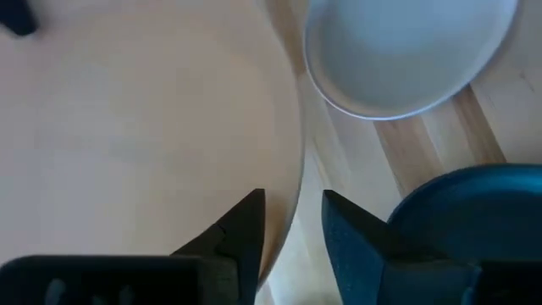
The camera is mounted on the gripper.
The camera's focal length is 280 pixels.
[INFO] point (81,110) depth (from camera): 15.0 centimeters.
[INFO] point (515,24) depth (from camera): 21.1 centimeters.
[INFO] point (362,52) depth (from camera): 29.2 centimeters.
